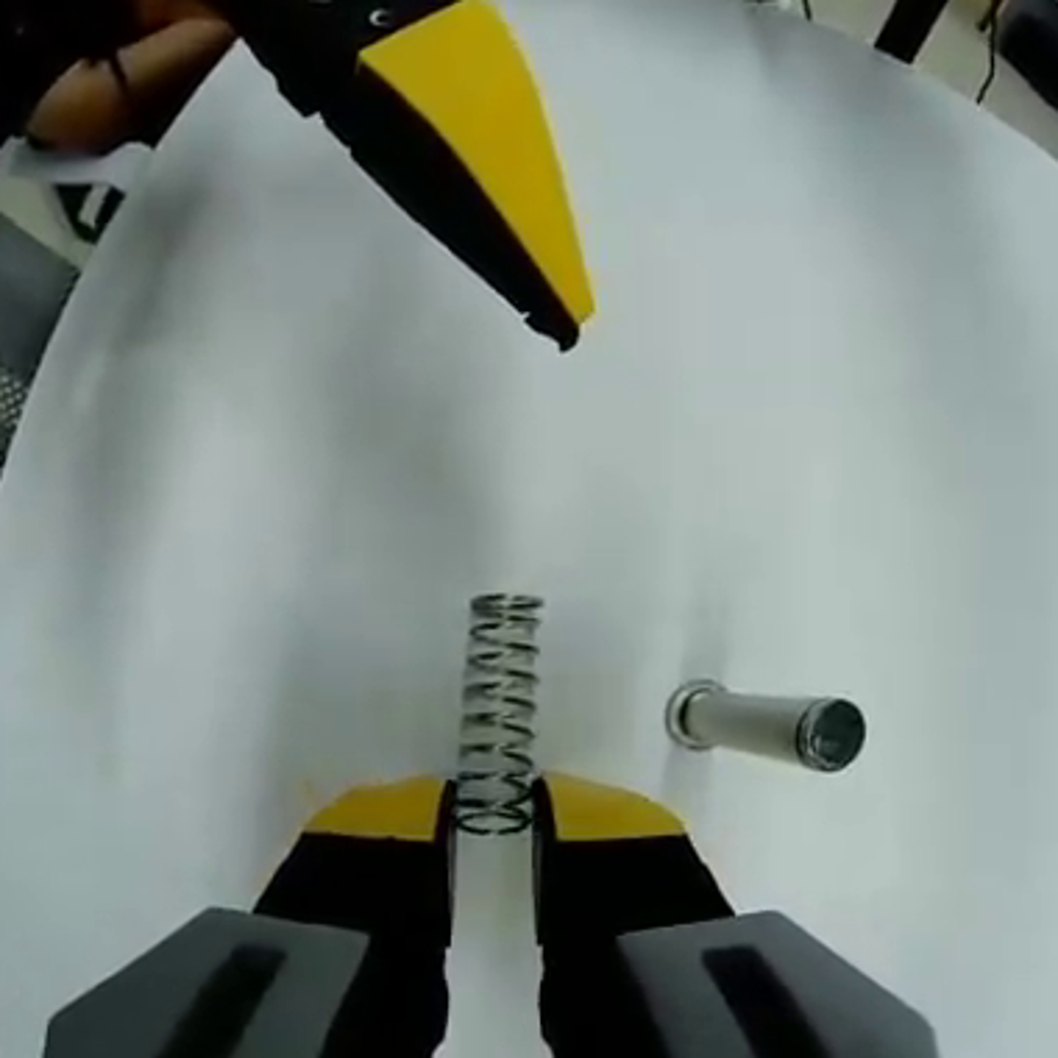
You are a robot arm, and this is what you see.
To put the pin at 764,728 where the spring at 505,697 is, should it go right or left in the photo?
Left.
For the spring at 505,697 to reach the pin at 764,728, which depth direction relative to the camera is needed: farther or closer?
Closer.
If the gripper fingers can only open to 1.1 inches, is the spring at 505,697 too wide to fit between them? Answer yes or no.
No.
